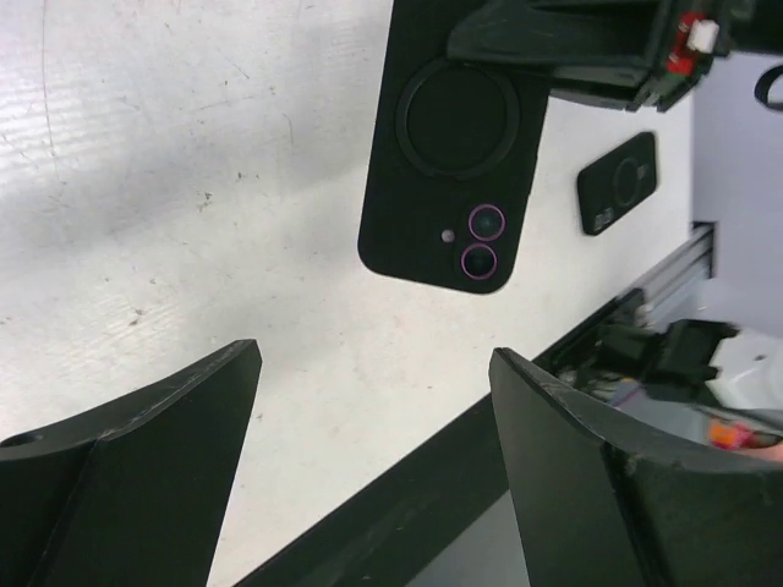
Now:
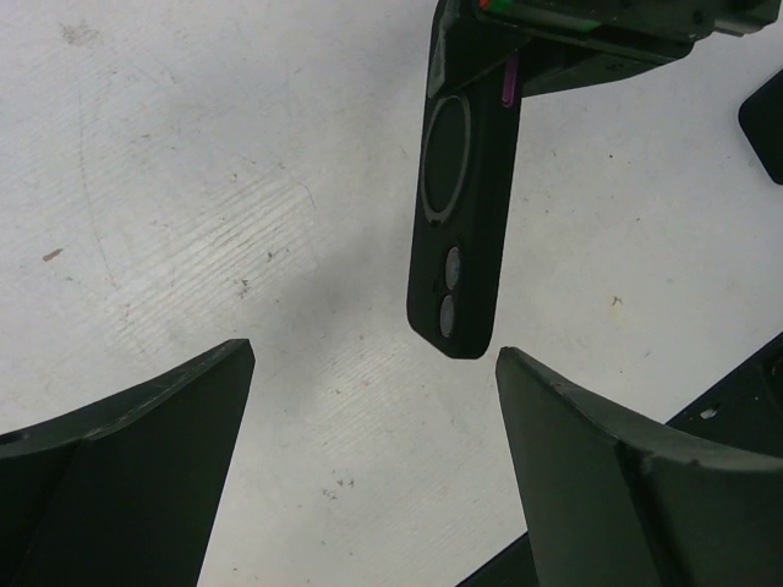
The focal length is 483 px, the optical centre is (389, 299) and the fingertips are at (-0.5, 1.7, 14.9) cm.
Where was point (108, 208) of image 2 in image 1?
[69, 60]
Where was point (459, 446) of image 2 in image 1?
[355, 392]
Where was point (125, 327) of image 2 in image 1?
[54, 208]
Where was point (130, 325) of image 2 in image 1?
[61, 208]
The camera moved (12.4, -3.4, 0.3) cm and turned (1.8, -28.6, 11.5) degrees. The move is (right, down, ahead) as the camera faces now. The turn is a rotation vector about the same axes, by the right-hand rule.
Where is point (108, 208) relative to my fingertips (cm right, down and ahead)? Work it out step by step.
Same point in image 1: (69, 60)
Lens distortion: small
With the camera's turn undone = (69, 60) rotated by (-1.8, 28.6, -11.5) degrees = (318, 153)
Disparity in x = 318 − 108 = 210 px
Pixels from centre = 318 − 389 = -71 px
Depth = (focal length × move right − pixels from centre × move ahead) / disparity = (483 × 12.4 − (-71) × 0.3) / 210 = (5989.2 − (-21.3)) / 210 = 6010.5 / 210 = 28.6 cm
Right of the camera ≈ -16.8 cm
Down from the camera ≈ -5.4 cm
Offset = (right, down, depth) − fingertips = (-16.8, -5.4, 28.6) − (-0.5, 1.7, 14.9) = (-16.3, -7.1, 13.7) cm
If I closed now, would that point be between the fingertips? no
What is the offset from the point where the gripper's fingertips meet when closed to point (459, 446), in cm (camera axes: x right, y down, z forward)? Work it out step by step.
Same point in image 1: (355, 392)
Lens distortion: small
With the camera's turn undone = (355, 392) rotated by (-1.8, 28.6, -11.5) degrees = (633, 398)
Disparity in x = 633 − 459 = 174 px
Pixels from centre = 633 − 389 = 244 px
Depth = (focal length × move right − pixels from centre × move ahead) / disparity = (483 × 12.4 − 244 × 0.3) / 174 = (5989.2 − 73.2) / 174 = 5916 / 174 = 34.0 cm
Right of the camera ≈ 5.0 cm
Down from the camera ≈ 10.5 cm
Offset = (right, down, depth) − fingertips = (5.0, 10.5, 34.0) − (-0.5, 1.7, 14.9) = (5.5, 8.8, 19.1) cm
If I closed now, would that point be between the fingertips? no
